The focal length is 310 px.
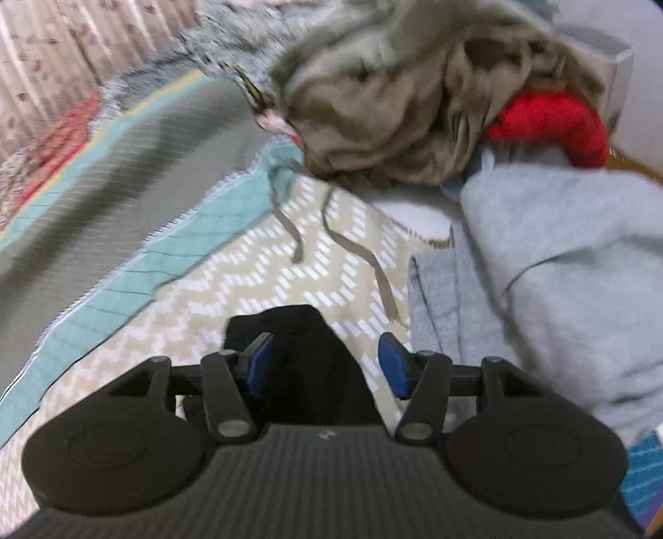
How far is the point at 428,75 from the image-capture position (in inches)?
7.58

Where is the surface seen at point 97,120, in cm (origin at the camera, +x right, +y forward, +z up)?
(-53.7, 52.1, 34.5)

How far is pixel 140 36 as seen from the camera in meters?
0.749

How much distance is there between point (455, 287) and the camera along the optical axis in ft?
0.620

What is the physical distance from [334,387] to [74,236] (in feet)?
1.607

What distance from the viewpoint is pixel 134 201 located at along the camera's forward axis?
41.1cm

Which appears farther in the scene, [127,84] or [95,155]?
[127,84]

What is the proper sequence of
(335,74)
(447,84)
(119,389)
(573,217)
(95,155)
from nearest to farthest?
(119,389) < (573,217) < (447,84) < (335,74) < (95,155)

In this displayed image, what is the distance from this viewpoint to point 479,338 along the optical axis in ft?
0.555

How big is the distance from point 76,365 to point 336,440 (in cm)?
35.6

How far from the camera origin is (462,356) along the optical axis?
17.2cm

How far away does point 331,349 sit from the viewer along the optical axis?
7.32 inches

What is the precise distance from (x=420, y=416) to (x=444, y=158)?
0.203 m

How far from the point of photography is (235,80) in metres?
0.453

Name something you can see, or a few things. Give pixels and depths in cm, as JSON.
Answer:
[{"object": "pants", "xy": [307, 361], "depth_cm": 18.1}]

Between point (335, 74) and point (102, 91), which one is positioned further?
point (102, 91)

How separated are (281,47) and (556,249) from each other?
1.800 ft

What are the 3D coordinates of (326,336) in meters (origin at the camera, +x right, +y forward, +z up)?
(0.000, 0.193, -0.044)
